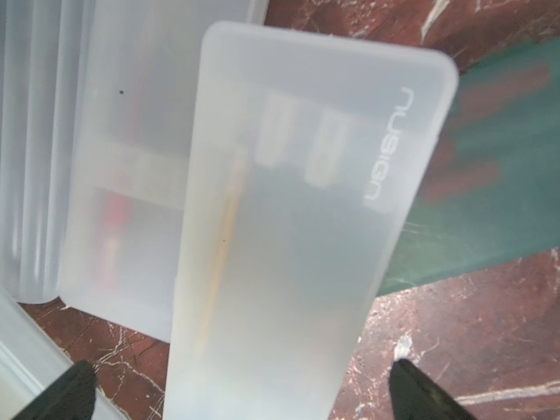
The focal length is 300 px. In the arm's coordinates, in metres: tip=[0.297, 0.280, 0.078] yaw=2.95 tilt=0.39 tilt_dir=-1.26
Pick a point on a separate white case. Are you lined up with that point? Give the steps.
Separate white case: pixel (320, 114)
Going straight down, the gripper lands at: (253, 334)
Offset right in the picture ≈ 0.021 m
Offset up in the picture ≈ 0.075 m
Picture right, in the arm's axes = (cos(yaw), sin(yaw)) = (cos(2.95), sin(2.95)) = (-0.982, 0.190)
Picture up, in the arm's axes = (-sin(yaw), cos(yaw)) = (-0.190, -0.982)
Move = offset right × picture right + offset up × picture up = 0.021 × (-0.982, 0.190) + 0.075 × (-0.190, -0.982) = (-0.035, -0.070) m
New position = tip + move = (0.297, 0.280) + (-0.035, -0.070) = (0.262, 0.210) m
Length of the move = √((-0.035)² + (-0.070)²) = 0.078 m
Lined up (within 0.02 m)? 0.078 ≥ 0.02, so no
